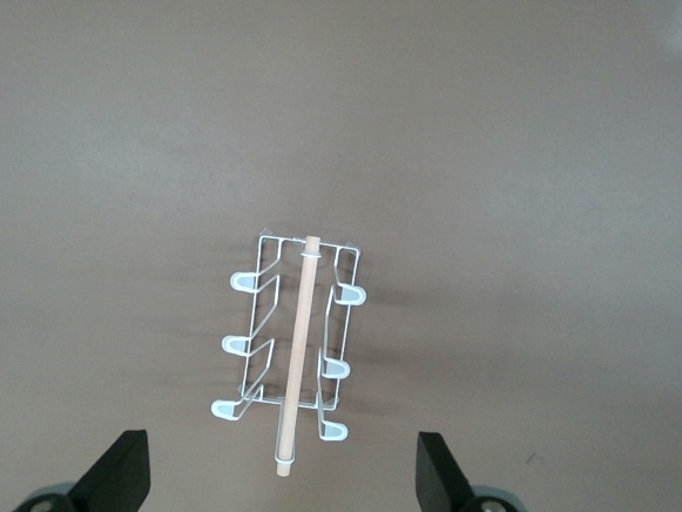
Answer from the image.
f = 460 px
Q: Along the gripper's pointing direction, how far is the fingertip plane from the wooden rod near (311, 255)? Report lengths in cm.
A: 28.0 cm.
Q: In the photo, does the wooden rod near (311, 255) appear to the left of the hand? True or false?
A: False.
